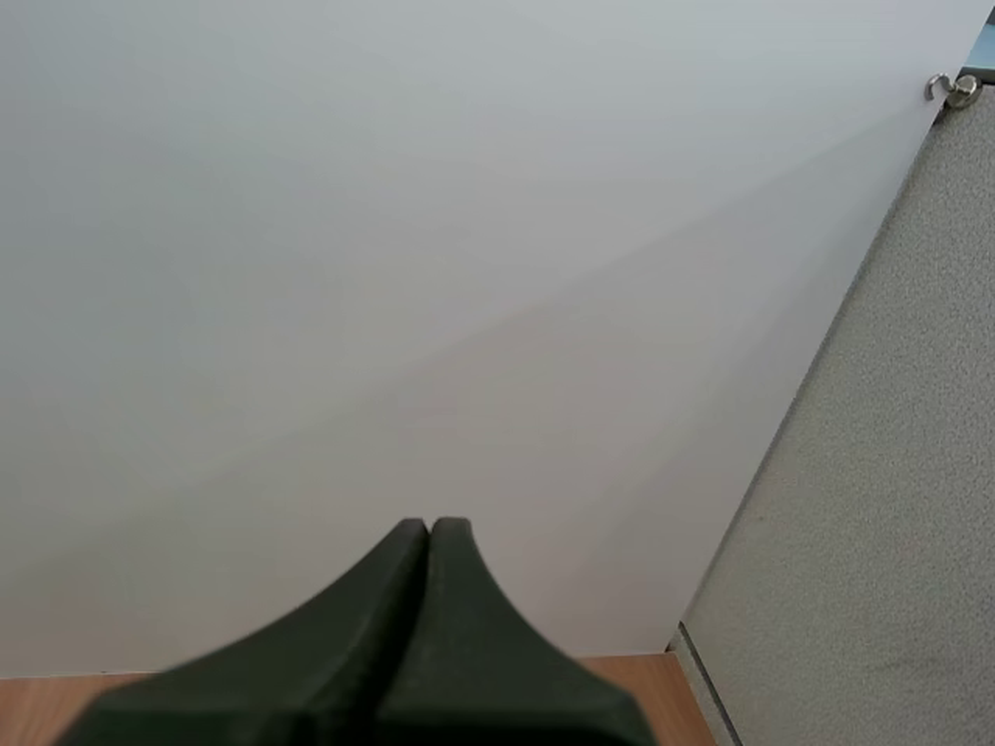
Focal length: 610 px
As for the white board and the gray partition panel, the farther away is the gray partition panel.
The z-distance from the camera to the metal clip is 17 inches.
